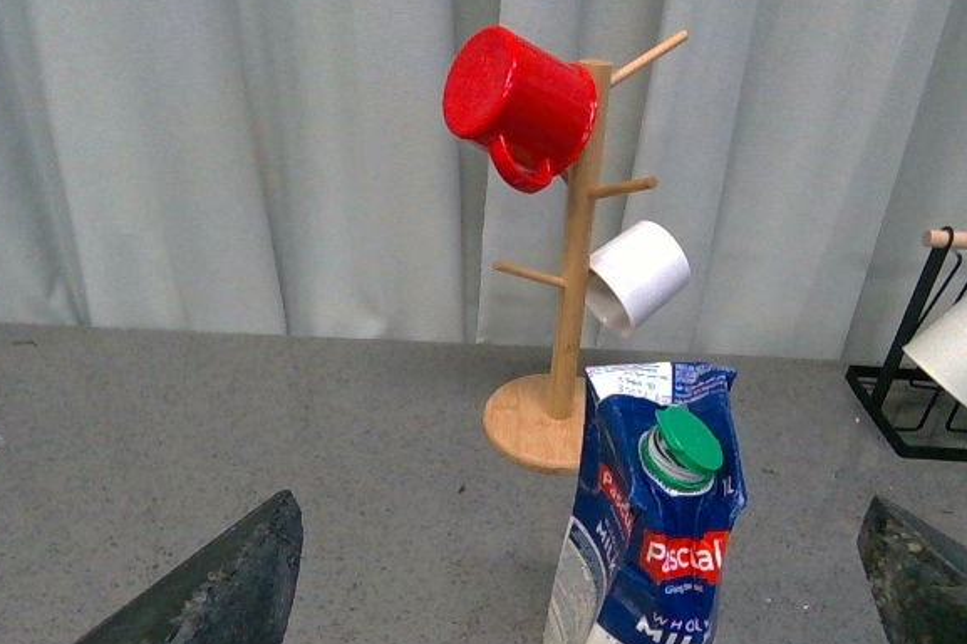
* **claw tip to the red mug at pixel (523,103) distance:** 0.33 m
